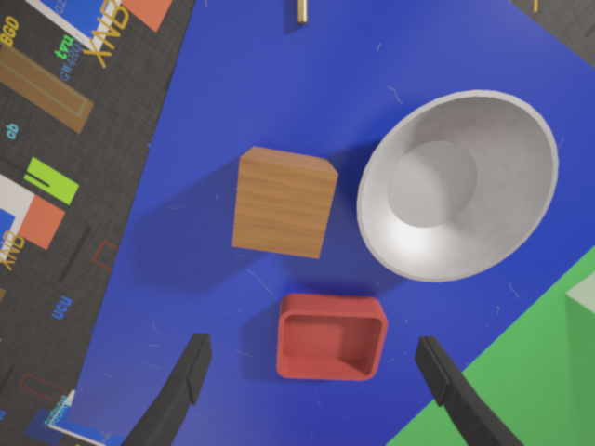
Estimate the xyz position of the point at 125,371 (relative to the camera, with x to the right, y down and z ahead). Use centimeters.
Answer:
(-17.3, 14.9, 26.7)

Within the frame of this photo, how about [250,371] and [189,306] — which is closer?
[189,306]

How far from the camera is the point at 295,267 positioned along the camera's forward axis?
0.224m

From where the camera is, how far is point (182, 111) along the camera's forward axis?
0.177m

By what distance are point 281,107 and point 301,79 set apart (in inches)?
0.84

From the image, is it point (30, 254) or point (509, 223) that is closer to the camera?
point (509, 223)

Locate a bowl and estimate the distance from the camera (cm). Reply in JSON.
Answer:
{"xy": [457, 186], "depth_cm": 19.6}

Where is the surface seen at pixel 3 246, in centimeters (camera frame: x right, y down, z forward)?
(-23.7, 1.9, 21.4)

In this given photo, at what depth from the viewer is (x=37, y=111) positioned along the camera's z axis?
17.7cm

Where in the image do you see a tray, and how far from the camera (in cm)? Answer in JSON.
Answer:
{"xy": [330, 336], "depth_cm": 25.0}

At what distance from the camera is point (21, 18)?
6.21 inches

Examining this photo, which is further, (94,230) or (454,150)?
(94,230)

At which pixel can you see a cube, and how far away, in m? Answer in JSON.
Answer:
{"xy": [283, 202], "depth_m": 0.147}

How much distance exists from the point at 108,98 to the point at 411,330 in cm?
30.7

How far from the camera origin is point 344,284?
23.2cm

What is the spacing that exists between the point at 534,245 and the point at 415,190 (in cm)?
11.9

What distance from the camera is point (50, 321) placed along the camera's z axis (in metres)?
0.243

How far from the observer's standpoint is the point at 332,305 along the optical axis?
223 mm

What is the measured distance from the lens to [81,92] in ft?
0.568

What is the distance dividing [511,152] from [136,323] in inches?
12.91
